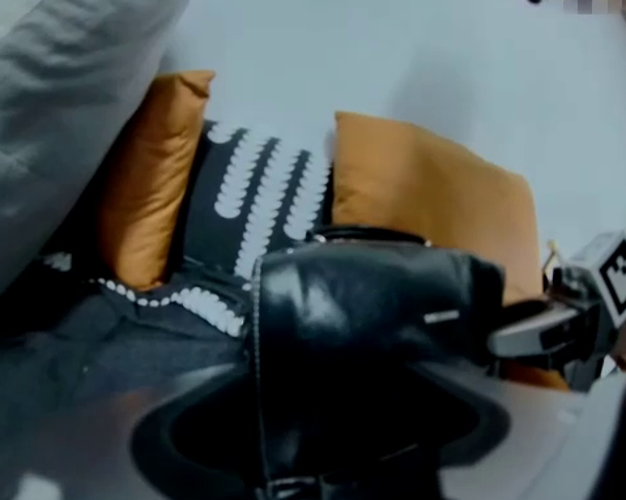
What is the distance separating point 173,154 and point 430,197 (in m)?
0.379

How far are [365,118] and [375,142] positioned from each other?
6.3cm

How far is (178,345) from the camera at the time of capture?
0.676 ft

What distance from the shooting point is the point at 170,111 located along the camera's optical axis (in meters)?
0.213

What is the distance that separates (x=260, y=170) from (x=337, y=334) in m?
0.325

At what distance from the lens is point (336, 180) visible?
301mm

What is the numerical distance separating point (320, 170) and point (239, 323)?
0.293 m

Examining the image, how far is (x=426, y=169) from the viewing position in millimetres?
265

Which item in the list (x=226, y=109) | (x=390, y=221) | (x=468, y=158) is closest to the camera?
(x=390, y=221)

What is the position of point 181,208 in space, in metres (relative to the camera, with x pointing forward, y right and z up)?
(0.327, -0.240, 0.080)

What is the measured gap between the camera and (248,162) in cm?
33.7

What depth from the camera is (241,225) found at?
1.147ft

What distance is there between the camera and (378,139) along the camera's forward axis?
0.285 meters

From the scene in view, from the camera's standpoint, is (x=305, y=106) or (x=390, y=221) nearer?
(x=390, y=221)

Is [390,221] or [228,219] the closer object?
[390,221]

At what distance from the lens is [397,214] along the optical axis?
0.823 feet

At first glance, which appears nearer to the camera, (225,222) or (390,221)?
(390,221)

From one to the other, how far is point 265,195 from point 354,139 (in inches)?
6.95

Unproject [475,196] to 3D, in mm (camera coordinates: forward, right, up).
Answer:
(271, 272, 98)

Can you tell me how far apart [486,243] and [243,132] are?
1.552ft

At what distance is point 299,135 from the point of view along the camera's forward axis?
0.372 metres

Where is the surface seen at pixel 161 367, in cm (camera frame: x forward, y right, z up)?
(17.3, -17.7, -12.9)

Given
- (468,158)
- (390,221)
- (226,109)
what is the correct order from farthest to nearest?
1. (226,109)
2. (468,158)
3. (390,221)
